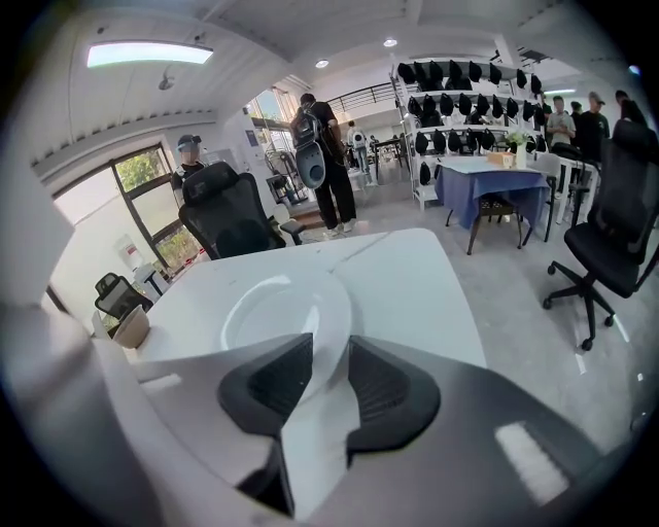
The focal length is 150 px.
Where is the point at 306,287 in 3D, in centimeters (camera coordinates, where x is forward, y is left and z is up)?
(17.6, 3.1, -3.3)

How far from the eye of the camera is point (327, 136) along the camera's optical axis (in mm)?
1316

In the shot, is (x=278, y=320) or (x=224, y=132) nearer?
(x=278, y=320)

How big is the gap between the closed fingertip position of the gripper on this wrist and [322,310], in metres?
0.037

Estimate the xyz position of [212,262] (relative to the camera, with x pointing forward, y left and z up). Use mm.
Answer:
(387, 351, -12)

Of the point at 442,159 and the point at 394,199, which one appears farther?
the point at 394,199

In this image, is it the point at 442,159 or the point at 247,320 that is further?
the point at 442,159

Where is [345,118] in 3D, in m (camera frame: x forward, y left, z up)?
(4.741, -0.470, 5.377)

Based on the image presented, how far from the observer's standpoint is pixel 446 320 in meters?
0.097

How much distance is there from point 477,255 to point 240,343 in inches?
60.23

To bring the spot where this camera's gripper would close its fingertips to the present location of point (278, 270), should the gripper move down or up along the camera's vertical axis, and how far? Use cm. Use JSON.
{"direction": "up", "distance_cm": 3.6}

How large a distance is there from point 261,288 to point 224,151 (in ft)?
10.927

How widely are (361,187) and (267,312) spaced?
2.850 m

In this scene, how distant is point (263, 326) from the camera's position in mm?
147

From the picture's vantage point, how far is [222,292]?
0.231m

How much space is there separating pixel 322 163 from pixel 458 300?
1590 millimetres

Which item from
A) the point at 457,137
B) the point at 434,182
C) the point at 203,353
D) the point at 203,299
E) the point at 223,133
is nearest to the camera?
the point at 203,353

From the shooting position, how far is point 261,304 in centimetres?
17.8

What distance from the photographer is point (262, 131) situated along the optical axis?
3.506m

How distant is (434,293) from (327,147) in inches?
67.20

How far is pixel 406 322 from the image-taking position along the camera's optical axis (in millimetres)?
108

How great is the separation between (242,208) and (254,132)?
13.568ft

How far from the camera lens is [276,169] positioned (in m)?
3.589

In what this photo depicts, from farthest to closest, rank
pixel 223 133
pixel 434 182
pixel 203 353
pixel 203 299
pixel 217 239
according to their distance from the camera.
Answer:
pixel 223 133
pixel 434 182
pixel 217 239
pixel 203 299
pixel 203 353

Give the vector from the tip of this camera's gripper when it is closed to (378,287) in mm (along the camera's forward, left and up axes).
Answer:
(40, -51, 25)

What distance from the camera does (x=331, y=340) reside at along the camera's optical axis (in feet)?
0.379

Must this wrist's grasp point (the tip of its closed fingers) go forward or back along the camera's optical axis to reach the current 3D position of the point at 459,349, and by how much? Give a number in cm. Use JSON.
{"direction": "back", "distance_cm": 3.0}
